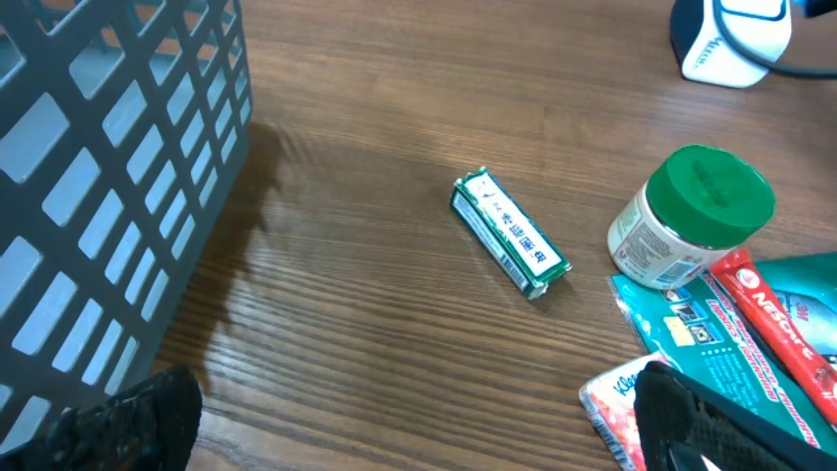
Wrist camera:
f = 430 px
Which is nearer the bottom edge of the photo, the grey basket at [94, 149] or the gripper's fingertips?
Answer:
the gripper's fingertips
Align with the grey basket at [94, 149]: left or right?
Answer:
left
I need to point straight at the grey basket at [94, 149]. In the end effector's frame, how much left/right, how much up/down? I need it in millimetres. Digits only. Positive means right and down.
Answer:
(-114, -35)
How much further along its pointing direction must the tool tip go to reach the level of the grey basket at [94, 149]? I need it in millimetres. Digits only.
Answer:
75
